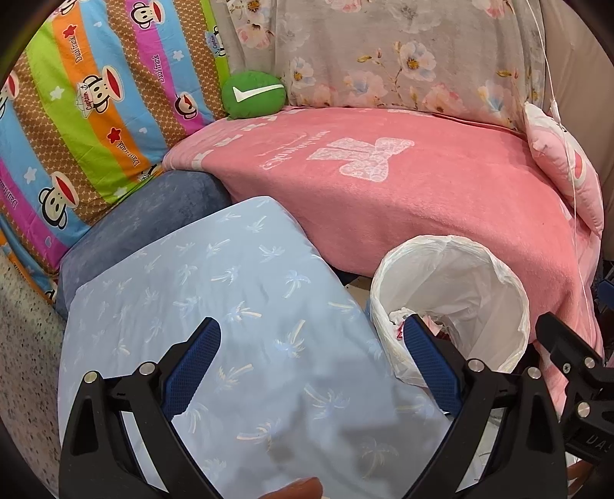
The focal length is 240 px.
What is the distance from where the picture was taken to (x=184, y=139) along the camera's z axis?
94.7cm

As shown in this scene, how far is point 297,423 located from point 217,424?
0.326 feet

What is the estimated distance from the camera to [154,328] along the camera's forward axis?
12.39 inches

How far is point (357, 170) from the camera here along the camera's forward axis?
18.90 inches

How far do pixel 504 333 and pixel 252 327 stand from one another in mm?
382

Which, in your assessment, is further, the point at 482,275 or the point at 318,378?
the point at 482,275

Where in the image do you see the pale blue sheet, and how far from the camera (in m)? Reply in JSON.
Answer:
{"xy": [230, 287], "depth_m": 0.360}

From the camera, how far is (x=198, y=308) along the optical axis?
0.337 metres

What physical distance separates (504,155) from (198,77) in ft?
4.350

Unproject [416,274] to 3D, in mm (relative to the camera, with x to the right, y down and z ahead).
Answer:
(185, 42, 390)

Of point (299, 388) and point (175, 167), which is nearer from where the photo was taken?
point (299, 388)

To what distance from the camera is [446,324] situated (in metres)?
0.435

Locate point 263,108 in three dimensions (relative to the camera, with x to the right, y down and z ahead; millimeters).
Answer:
(-257, -751, 1064)

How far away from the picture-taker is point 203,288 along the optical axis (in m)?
0.366

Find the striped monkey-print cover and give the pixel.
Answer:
(76,115)

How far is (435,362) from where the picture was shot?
0.076 meters

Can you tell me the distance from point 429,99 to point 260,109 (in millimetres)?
829

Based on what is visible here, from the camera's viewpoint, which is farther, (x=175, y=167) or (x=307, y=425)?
(x=175, y=167)

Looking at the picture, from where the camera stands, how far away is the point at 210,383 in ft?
0.809

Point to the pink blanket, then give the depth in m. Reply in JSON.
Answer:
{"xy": [422, 199], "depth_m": 0.390}
